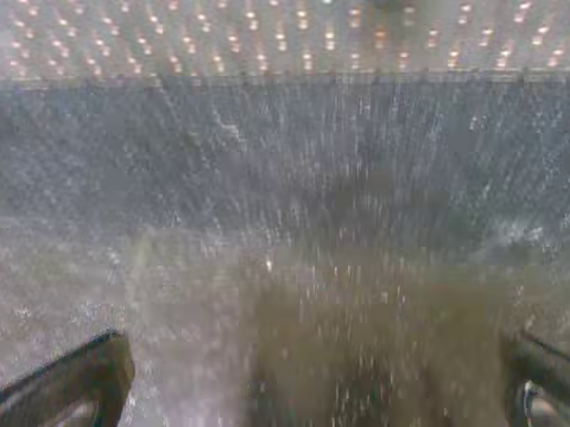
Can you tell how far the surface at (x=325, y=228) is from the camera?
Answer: The surface at (x=325, y=228) lies at roughly 0.177 metres from the camera.
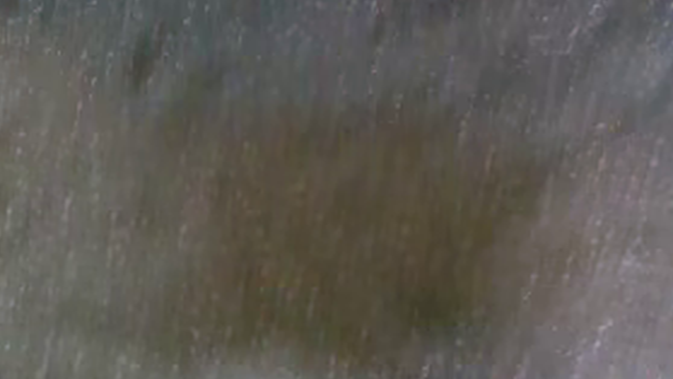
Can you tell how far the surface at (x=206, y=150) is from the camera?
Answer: The surface at (x=206, y=150) lies at roughly 0.256 metres from the camera.
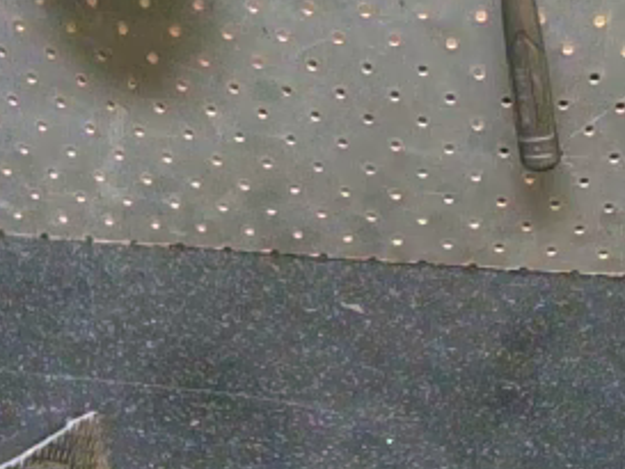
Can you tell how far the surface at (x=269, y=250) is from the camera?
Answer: The surface at (x=269, y=250) lies at roughly 0.403 metres from the camera.
